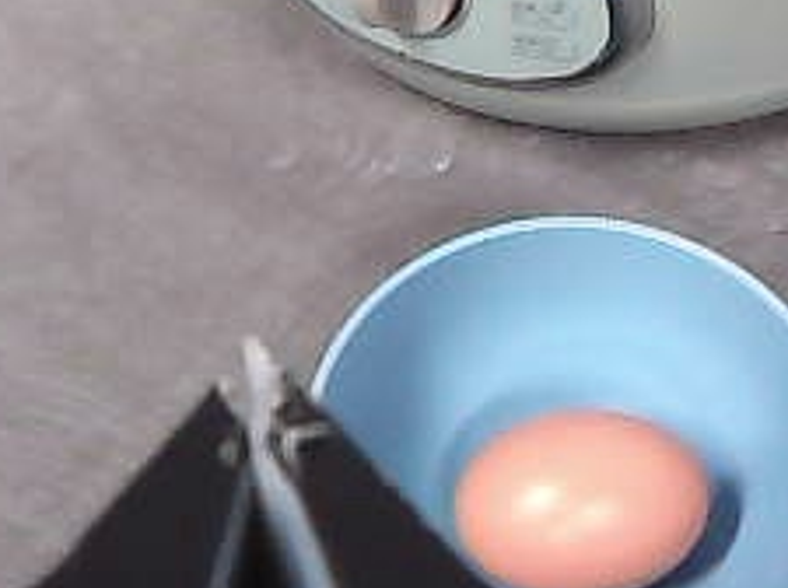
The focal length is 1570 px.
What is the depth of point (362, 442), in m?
0.39
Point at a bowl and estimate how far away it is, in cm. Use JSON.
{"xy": [516, 323], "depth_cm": 40.2}
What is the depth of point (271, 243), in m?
0.47
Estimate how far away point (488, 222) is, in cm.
45.8
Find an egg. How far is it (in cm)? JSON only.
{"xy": [586, 505], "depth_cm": 36.2}
